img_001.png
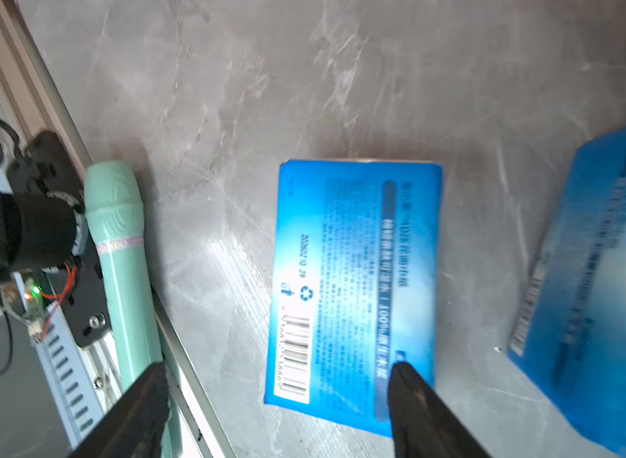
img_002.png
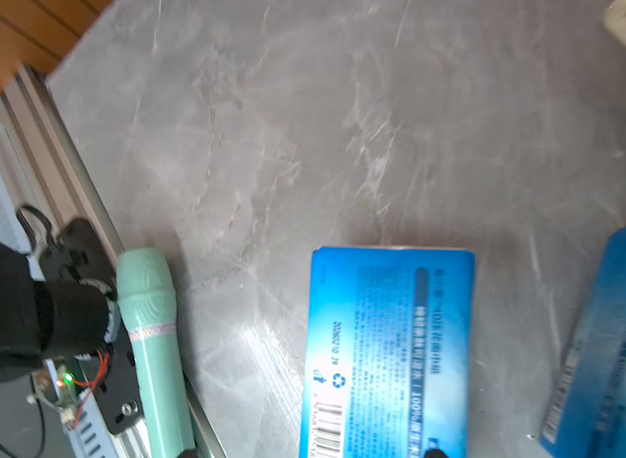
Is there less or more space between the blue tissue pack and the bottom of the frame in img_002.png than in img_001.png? less
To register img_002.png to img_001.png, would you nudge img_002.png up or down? up
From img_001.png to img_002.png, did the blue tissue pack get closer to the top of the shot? no
